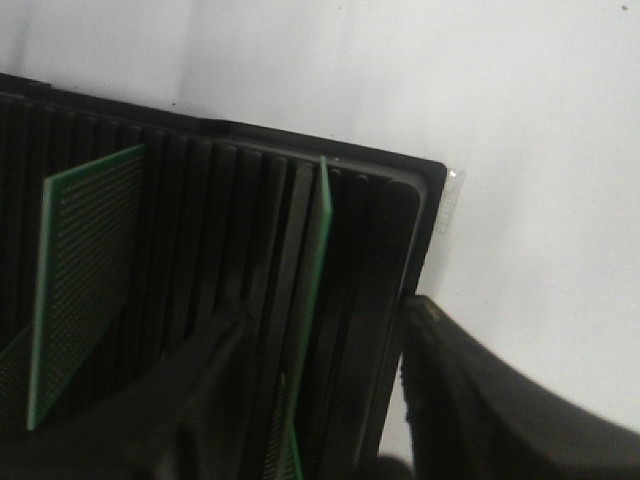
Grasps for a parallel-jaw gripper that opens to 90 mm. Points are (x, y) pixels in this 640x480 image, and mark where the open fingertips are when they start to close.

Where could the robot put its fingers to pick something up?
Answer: [[282, 247], [363, 261]]

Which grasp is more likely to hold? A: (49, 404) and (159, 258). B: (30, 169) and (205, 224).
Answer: B

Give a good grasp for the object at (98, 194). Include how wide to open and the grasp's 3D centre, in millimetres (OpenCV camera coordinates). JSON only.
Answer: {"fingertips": [[32, 260], [183, 311]], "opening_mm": 50, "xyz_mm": [-61, 19, 141]}

